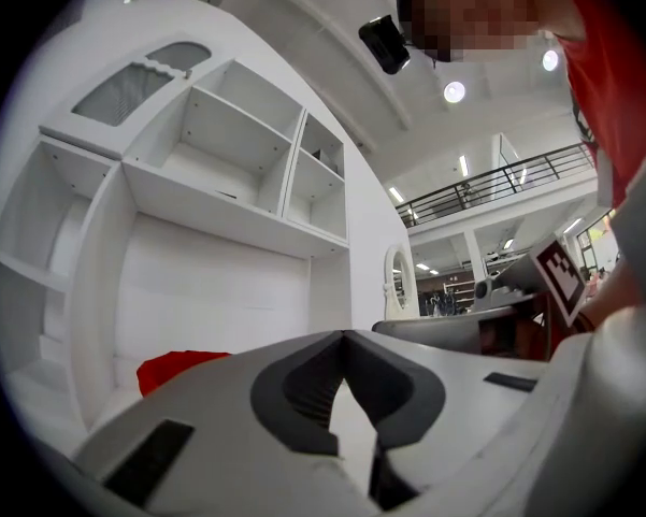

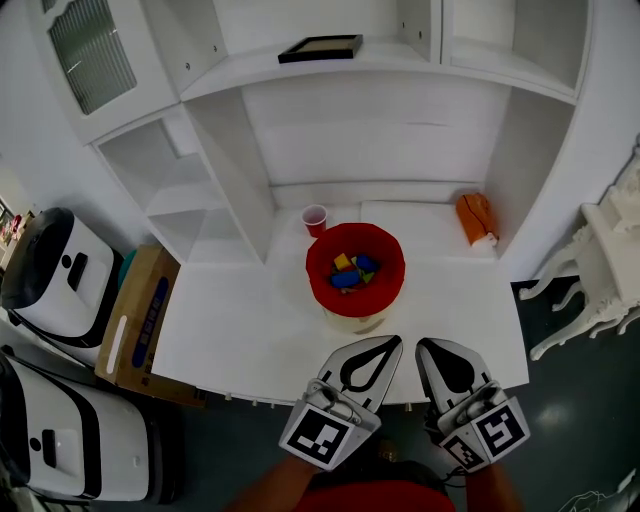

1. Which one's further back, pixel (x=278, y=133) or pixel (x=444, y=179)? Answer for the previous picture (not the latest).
pixel (x=444, y=179)
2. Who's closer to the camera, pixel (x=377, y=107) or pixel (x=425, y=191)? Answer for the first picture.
pixel (x=377, y=107)
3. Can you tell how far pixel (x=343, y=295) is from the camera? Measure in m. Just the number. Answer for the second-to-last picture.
0.55
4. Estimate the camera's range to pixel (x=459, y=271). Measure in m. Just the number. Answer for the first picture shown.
4.82
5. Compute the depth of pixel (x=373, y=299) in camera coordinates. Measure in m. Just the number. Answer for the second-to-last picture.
1.03
